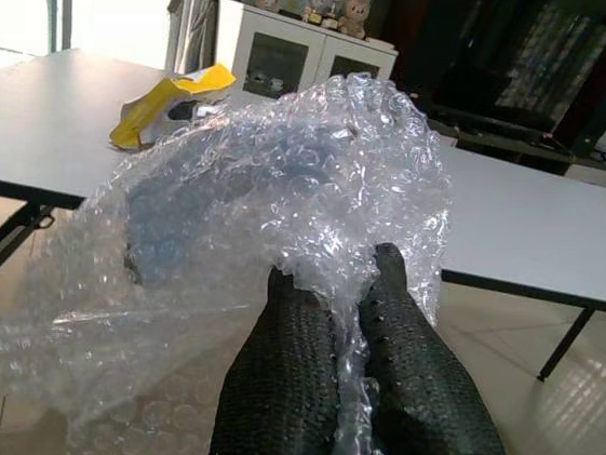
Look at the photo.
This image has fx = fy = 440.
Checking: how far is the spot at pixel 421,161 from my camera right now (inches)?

4.8 inches.

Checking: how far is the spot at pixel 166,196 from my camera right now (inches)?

4.8 inches.

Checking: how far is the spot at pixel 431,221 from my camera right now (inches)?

4.7 inches.

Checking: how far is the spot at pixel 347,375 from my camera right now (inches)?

2.6 inches.

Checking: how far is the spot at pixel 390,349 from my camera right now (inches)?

2.5 inches.

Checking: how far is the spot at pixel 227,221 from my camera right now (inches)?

4.3 inches.

